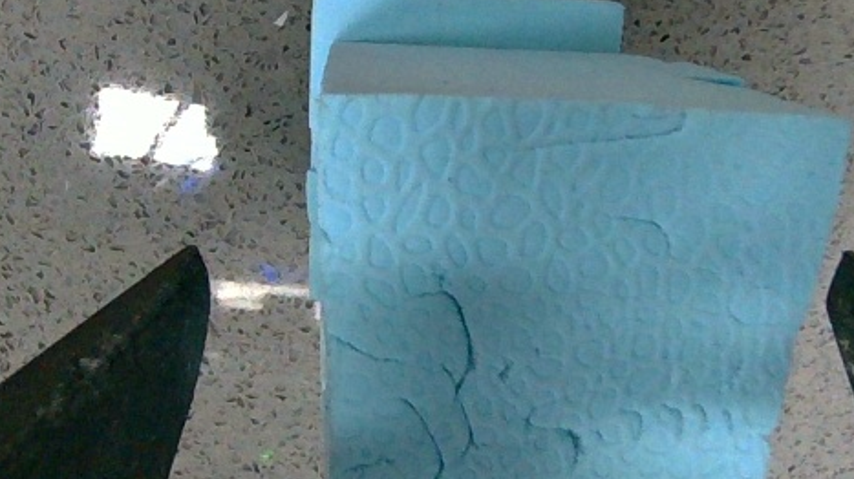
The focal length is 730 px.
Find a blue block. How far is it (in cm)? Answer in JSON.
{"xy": [567, 245], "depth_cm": 8.1}
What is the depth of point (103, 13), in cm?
18.1
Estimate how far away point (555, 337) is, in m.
0.083
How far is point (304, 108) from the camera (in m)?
0.193
